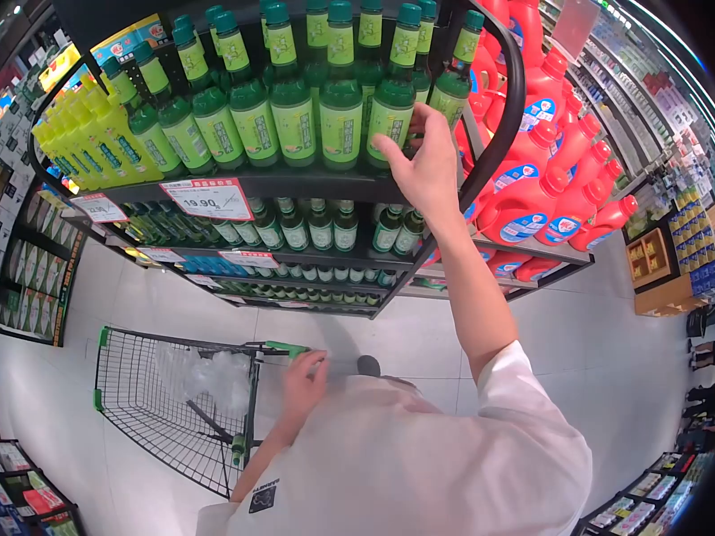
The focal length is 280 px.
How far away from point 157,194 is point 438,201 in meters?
0.51

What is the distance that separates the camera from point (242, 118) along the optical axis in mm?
270

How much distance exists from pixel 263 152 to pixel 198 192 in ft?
0.42

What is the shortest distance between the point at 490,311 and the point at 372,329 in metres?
1.23

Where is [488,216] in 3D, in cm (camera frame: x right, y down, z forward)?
(37.4, -14.5, 71.1)

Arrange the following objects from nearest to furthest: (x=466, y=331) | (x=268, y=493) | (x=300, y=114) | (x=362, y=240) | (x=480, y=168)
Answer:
1. (x=268, y=493)
2. (x=300, y=114)
3. (x=480, y=168)
4. (x=466, y=331)
5. (x=362, y=240)

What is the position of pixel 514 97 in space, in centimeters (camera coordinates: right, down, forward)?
(16.5, -17.4, 20.6)

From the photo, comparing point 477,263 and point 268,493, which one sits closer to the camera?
point 268,493

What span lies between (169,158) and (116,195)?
27.3 centimetres

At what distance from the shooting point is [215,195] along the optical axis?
0.37 meters

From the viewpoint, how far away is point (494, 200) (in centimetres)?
66.8

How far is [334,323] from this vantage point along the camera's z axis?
1507 millimetres

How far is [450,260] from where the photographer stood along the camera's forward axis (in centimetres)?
31.1

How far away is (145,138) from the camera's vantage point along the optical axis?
0.840 feet

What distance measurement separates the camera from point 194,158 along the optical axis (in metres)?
0.31

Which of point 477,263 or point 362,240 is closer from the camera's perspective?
point 477,263

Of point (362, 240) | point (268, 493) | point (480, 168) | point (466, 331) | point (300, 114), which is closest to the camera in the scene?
point (268, 493)

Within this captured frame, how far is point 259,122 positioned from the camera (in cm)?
28.0

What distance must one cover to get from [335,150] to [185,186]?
0.762 ft

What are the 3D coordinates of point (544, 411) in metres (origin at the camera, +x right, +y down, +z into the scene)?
(0.194, 0.142, 0.201)

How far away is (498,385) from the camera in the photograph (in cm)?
26.5

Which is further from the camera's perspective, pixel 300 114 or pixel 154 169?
pixel 154 169

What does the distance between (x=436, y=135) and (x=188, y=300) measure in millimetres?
1749
